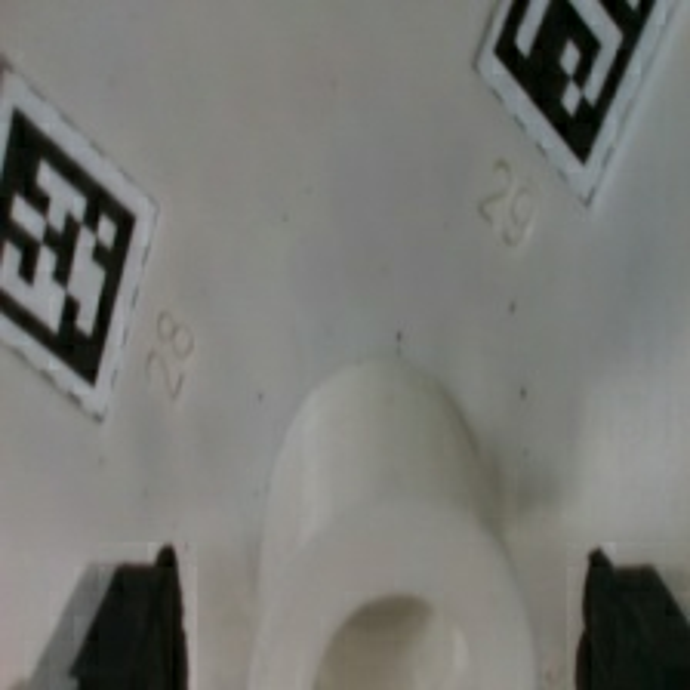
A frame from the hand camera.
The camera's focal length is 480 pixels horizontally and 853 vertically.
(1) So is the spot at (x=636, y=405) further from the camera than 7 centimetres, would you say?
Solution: Yes
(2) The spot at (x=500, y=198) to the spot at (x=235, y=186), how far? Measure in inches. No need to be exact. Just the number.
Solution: 2
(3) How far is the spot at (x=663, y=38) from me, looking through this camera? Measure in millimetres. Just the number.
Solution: 80
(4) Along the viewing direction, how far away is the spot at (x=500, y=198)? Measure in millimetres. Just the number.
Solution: 86
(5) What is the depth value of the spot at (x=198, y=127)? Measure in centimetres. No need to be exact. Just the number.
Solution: 8
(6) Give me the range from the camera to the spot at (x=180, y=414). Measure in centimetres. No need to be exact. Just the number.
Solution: 9
